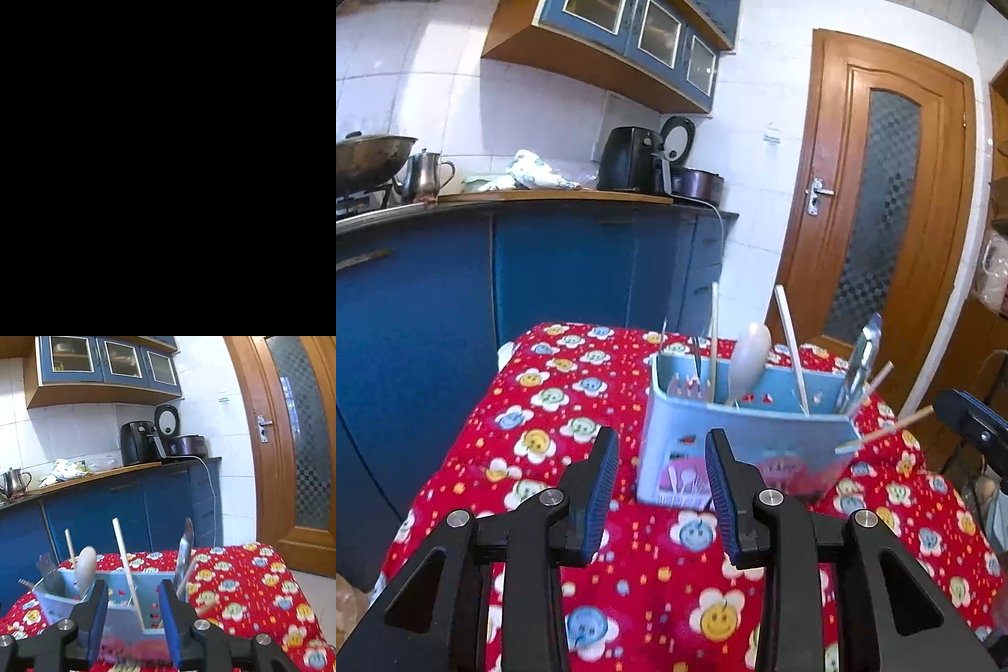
The white spoon @ [86, 569] appears at a camera distance of 9 in.
The light blue utensil holder @ [118, 615] appears at a camera distance of 7 in.
The metal blade @ [184, 548] appears at a camera distance of 9 in.
The red flowered cloth @ [251, 586] appears at a camera distance of 13 in.
Point [186, 389] appears at a camera distance of 59 in.
